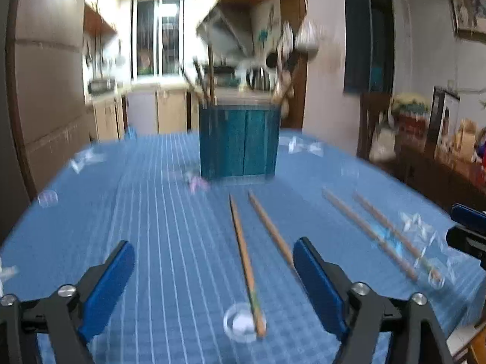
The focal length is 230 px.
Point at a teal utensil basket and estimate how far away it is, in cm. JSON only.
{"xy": [239, 142], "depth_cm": 38.4}
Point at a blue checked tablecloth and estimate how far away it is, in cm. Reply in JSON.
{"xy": [156, 236], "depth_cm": 27.9}
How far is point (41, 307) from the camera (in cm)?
5.6
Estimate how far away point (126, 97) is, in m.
2.67
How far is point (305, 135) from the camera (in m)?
0.76
